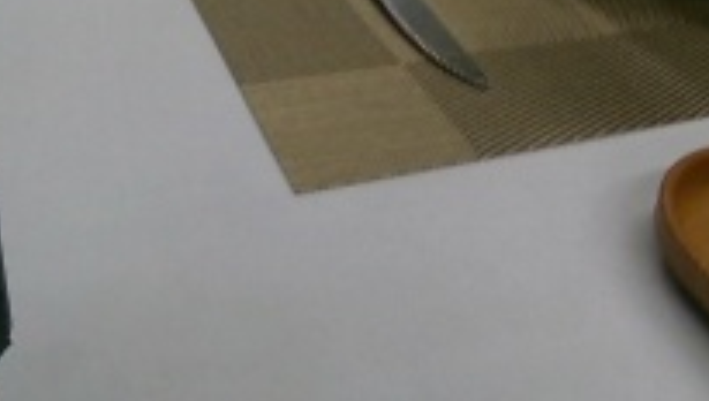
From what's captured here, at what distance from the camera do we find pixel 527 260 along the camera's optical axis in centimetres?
18.8

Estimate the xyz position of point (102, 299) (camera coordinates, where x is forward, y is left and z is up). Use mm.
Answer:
(162, 56, -22)

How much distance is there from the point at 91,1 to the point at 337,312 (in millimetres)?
154

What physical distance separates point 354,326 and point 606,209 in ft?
0.27

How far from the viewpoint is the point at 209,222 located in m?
0.18

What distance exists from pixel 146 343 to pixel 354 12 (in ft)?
0.51

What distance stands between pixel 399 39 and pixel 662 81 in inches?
3.49

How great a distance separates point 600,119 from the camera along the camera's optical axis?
0.24 m

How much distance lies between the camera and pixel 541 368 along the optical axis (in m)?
0.17

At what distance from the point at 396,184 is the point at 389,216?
0.041 ft

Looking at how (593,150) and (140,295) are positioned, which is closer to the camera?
(140,295)

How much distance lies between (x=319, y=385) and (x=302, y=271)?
31 millimetres

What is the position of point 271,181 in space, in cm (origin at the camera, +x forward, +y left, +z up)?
(19.7, 2.2, 0.5)

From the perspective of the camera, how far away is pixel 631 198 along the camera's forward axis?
210 mm

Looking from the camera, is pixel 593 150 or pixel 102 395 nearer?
pixel 102 395

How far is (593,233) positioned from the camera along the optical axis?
19.8 cm

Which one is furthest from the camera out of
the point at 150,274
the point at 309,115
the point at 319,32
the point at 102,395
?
the point at 319,32

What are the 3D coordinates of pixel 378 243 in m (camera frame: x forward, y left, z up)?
(0.186, -0.005, -0.011)

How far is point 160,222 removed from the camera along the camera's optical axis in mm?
181

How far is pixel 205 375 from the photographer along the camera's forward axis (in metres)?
0.15

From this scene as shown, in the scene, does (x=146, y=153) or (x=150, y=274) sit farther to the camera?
(x=146, y=153)

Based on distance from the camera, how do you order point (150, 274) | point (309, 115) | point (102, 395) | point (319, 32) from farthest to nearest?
1. point (319, 32)
2. point (309, 115)
3. point (150, 274)
4. point (102, 395)

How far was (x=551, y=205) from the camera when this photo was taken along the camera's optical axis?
204 millimetres
